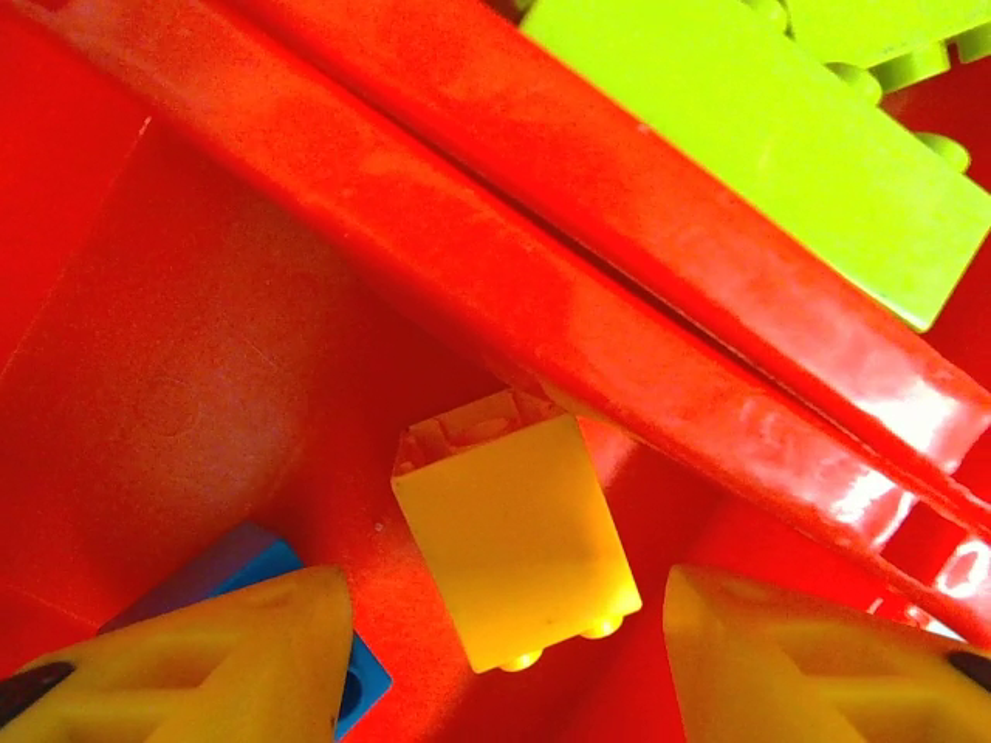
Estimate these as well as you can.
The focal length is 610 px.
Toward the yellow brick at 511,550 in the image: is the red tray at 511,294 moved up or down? down
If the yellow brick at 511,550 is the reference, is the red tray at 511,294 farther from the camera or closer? closer
